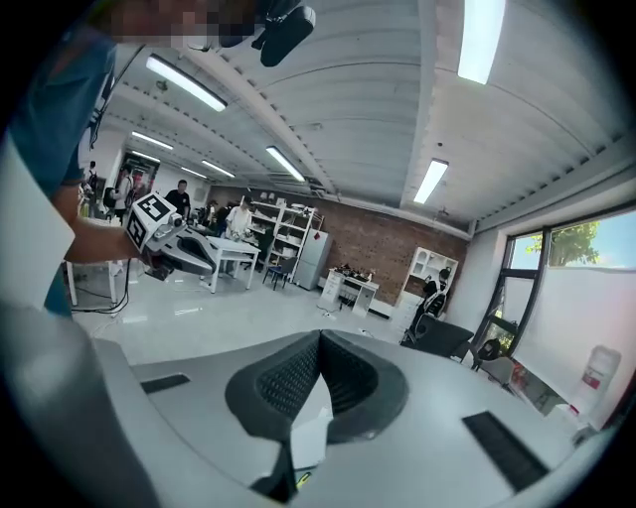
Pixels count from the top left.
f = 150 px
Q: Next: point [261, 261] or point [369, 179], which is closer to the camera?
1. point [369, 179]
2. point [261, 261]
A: 1. point [369, 179]
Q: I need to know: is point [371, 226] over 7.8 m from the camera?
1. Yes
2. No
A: 2. No
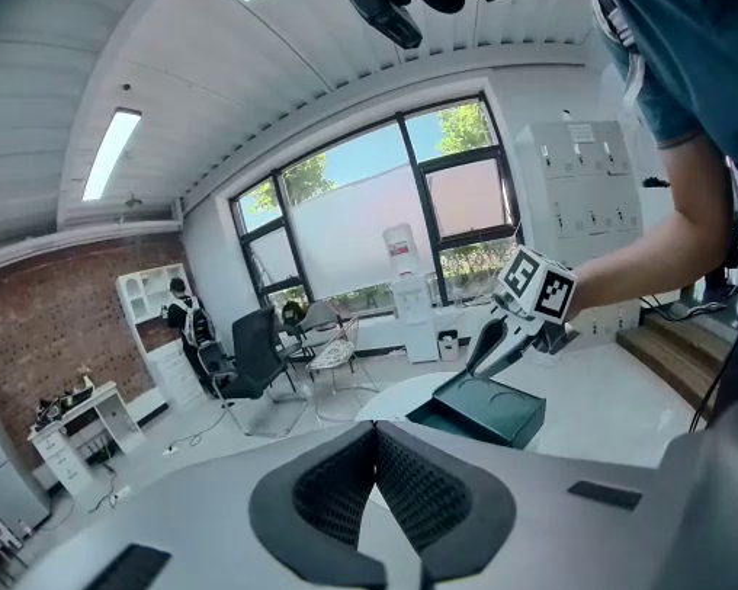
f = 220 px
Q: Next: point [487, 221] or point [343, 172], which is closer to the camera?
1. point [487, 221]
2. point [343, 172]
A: 1. point [487, 221]
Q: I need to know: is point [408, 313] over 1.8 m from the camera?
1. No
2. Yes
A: 2. Yes
